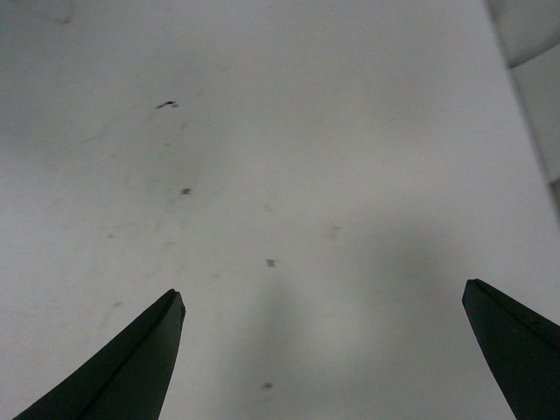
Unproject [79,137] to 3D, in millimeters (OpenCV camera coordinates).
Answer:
(-104, -40, 179)

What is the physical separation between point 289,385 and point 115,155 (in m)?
0.158

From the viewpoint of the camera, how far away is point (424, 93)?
0.250 meters

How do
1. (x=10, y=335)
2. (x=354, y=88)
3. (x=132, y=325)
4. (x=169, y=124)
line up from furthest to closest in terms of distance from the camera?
(x=354, y=88) > (x=169, y=124) > (x=10, y=335) > (x=132, y=325)

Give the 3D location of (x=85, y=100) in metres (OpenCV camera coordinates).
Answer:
(-0.103, -0.060, 0.182)

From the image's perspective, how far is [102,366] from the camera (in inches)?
2.74

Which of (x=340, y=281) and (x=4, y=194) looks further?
(x=340, y=281)

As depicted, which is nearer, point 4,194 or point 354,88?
point 4,194

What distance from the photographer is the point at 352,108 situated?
0.230 meters

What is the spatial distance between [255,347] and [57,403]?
0.140 metres

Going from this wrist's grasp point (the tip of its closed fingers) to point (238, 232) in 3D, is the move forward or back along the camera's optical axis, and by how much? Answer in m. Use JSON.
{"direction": "forward", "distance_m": 0.097}

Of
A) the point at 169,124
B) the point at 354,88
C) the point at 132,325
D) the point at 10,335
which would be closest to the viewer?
the point at 132,325

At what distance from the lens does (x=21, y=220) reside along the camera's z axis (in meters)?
0.166

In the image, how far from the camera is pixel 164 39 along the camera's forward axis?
0.199 meters

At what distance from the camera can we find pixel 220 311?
0.621ft

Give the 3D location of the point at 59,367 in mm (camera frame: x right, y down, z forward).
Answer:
(-104, 72, 162)

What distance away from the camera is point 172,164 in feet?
0.627

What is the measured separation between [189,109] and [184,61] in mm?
29

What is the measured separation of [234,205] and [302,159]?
0.051 m

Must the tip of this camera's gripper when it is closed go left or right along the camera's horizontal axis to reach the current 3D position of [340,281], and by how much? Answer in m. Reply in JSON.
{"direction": "right", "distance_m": 0.029}

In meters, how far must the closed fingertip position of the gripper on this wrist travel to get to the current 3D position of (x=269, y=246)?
0.103

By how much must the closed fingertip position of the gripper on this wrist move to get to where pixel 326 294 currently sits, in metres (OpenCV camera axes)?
(0.020, 0.026, 0.109)

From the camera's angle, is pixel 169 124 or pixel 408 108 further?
pixel 408 108

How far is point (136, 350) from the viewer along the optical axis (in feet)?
0.244

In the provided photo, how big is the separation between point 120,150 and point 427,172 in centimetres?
19.6

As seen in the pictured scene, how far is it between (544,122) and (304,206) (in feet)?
0.609

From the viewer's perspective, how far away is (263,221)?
0.203 metres
